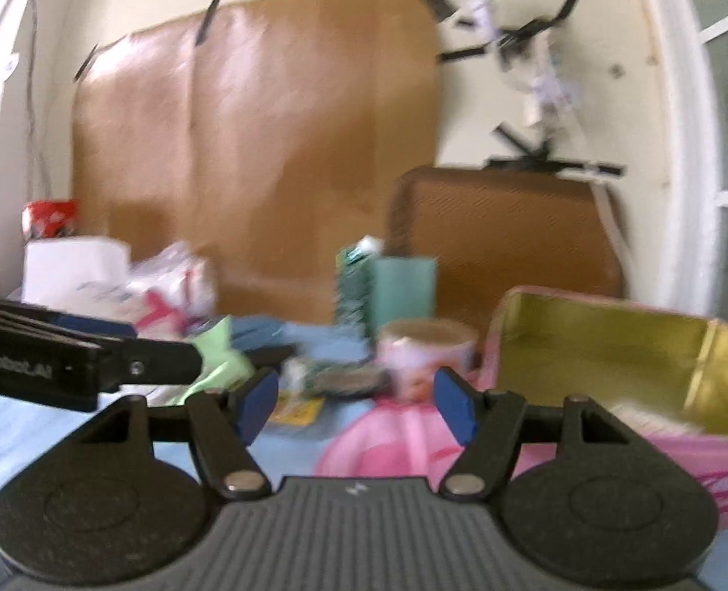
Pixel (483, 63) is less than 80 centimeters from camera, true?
yes
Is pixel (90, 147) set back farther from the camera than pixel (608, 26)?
yes
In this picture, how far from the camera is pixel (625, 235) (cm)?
43.7 centimeters
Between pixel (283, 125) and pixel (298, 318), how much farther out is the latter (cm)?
7.9 centimeters
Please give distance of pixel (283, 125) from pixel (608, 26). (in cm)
53.0 centimeters
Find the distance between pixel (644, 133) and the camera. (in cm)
39.3 centimeters
